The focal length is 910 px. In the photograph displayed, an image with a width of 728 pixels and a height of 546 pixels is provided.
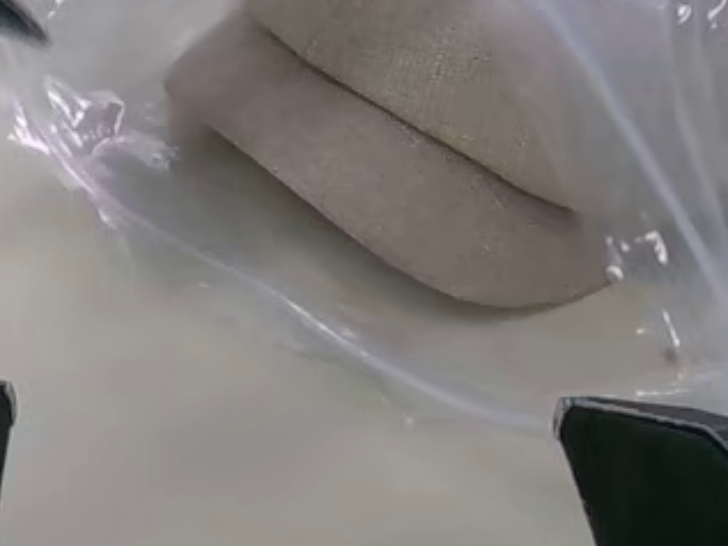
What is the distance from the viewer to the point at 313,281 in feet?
0.673

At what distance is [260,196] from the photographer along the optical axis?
0.221 meters

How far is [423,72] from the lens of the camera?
0.717 feet

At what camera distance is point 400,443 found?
17.5 cm

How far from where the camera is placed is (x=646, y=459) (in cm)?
8.7

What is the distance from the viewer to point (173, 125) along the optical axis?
23.2 centimetres

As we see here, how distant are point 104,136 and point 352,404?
0.098m

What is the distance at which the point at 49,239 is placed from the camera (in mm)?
198

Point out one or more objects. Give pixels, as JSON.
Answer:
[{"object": "clear plastic bag", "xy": [465, 127]}]

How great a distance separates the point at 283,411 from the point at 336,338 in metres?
0.022

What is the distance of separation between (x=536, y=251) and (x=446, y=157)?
3.0cm

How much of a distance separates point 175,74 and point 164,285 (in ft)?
0.221

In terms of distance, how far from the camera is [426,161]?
21.7 centimetres

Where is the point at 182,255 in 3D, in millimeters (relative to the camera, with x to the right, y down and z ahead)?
(-42, -4, 204)

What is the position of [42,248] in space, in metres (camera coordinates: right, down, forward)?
(-0.072, -0.006, 0.196)
